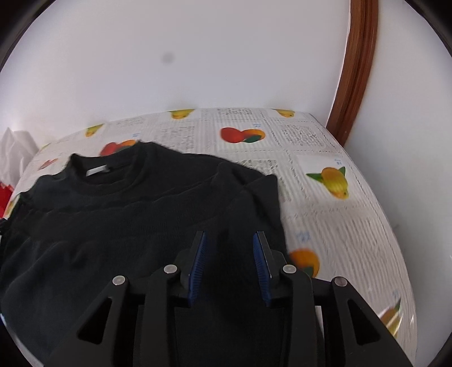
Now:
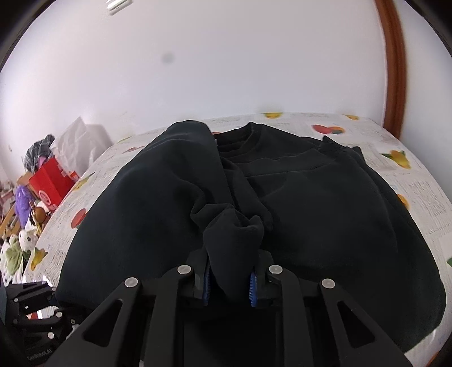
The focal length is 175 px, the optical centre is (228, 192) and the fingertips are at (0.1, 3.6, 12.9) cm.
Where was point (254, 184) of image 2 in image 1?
[110, 254]
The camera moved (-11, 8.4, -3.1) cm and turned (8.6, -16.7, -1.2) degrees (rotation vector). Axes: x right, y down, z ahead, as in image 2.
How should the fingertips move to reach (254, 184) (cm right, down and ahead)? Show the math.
In image 1: (110, 254)
Lens distortion: too large to triangulate
Depth by eye: about 18.1 cm
Right of the camera = (x - centre x) * depth / focal length = (254 - 228) * 18.1 / 175 = 2.7 cm
Down from the camera = (y - centre y) * depth / focal length = (184 - 192) * 18.1 / 175 = -0.8 cm
Offset = (right, down, depth) - fingertips = (2.7, -0.8, 18.1) - (0.1, 3.6, 12.9) = (2.6, -4.4, 5.2) cm
Between the fingers? no
